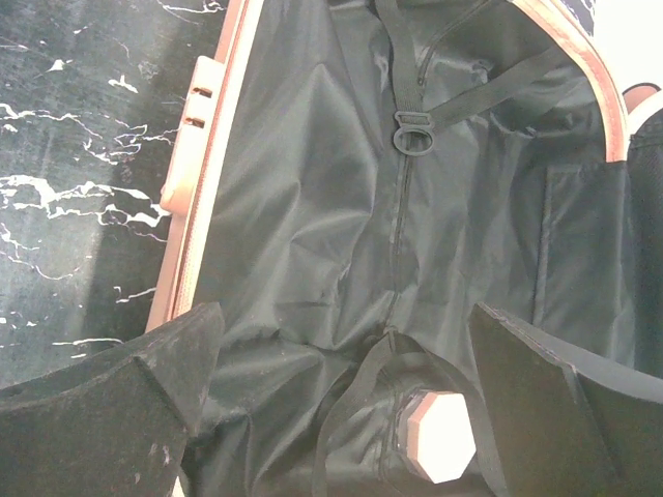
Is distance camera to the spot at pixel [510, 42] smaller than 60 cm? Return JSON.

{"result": true}

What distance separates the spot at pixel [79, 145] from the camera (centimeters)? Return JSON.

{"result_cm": 26.9}

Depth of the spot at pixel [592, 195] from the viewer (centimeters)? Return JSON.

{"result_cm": 44.3}

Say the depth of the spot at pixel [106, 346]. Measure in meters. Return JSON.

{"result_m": 0.271}

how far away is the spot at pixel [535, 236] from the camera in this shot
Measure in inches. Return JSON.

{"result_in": 18.1}

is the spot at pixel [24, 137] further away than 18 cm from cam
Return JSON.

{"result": true}

